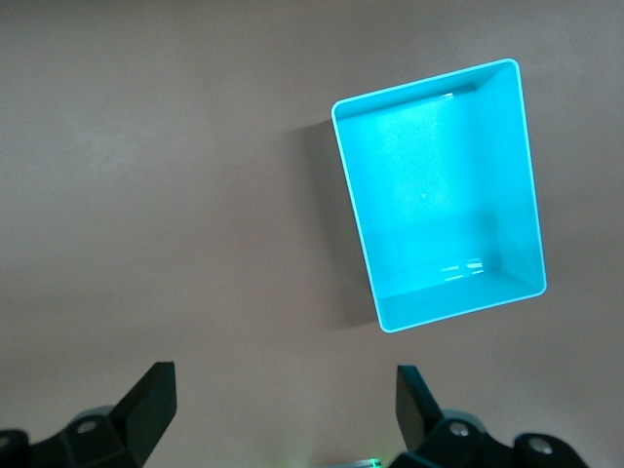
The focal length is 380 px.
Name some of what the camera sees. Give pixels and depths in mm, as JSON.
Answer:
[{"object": "bin", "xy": [458, 302], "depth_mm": 552}]

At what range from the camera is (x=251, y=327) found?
0.630 metres

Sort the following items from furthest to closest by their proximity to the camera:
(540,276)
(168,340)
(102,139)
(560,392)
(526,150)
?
(560,392) → (168,340) → (102,139) → (540,276) → (526,150)

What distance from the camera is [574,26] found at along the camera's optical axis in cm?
55.6

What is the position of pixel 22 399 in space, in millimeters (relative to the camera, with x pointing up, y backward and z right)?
(-281, -641, -499)

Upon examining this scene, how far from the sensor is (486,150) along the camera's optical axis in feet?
1.906

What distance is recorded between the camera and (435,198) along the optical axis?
0.597 metres

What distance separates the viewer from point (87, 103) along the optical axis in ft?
1.821

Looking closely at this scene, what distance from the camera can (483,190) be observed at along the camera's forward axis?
59.6cm

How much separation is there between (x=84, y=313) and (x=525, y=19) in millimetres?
825

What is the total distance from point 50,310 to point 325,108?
55.0cm

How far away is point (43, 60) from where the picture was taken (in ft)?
1.778

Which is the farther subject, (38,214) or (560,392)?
(560,392)

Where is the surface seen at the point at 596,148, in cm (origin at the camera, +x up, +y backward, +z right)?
(13.8, -59.1, 44.6)

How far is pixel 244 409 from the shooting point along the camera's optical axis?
65.9 centimetres

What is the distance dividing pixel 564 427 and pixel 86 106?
97.5cm

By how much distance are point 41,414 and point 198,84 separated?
2.037 ft

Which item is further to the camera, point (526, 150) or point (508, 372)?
point (508, 372)
